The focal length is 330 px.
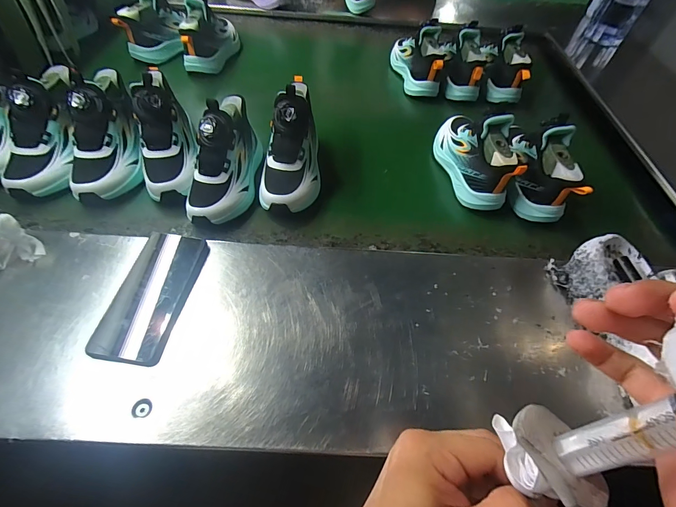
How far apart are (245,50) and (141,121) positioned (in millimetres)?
481

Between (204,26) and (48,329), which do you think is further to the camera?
(204,26)

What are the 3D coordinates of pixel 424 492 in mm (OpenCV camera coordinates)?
(42, 115, 160)

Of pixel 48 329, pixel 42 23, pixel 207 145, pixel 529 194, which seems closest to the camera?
pixel 48 329

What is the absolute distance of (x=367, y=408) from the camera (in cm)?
33.6

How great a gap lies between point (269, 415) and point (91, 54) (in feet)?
2.96

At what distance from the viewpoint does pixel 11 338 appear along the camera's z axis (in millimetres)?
367

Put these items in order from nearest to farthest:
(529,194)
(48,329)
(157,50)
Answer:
(48,329) < (529,194) < (157,50)

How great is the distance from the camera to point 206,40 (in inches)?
27.96

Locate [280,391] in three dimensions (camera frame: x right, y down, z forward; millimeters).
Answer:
(-58, 142, 342)

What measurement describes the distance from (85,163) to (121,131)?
7.2cm

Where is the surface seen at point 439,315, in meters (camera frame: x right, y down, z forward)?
(0.123, 0.075, 0.400)

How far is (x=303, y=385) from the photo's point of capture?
0.35 meters

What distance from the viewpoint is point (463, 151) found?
0.55 m

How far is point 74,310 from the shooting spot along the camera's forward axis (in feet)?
1.23

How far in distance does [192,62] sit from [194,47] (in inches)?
1.44

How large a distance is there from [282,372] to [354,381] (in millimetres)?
77

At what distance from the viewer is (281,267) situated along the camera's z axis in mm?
428

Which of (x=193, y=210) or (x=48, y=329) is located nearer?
(x=48, y=329)

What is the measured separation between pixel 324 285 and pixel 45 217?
439 mm

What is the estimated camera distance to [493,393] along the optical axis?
34.6 centimetres

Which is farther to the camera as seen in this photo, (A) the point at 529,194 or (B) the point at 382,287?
(A) the point at 529,194

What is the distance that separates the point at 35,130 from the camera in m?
0.50
